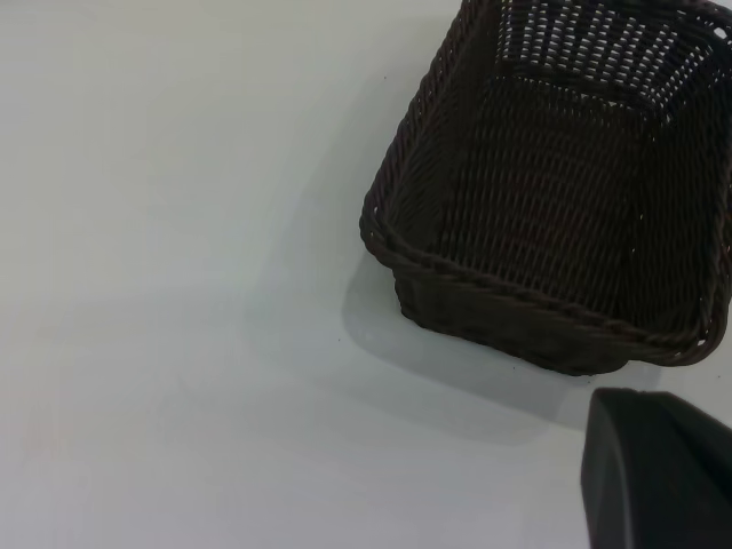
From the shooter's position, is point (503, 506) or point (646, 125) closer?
point (503, 506)

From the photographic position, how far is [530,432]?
0.429 metres

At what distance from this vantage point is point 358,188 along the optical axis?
20.64 inches

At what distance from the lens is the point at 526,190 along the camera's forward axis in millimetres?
521

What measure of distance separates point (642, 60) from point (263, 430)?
0.409 m

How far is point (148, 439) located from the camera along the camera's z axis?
41.8 centimetres

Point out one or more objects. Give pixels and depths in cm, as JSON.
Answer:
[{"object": "black basket", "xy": [559, 195], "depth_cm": 52.0}]

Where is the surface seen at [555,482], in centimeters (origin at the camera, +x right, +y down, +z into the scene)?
(10.7, 11.7, 41.6)

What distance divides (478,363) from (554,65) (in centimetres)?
26.9

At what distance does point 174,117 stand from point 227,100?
0.044m

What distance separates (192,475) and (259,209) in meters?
0.194

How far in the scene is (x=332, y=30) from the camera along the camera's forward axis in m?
0.606

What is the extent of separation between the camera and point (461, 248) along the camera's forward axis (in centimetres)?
48.8

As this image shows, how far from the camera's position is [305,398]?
0.434 m

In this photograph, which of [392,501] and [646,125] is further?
[646,125]

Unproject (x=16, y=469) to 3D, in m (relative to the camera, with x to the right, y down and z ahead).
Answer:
(-0.205, 0.107, 0.407)

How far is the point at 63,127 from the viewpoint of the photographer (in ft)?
1.762
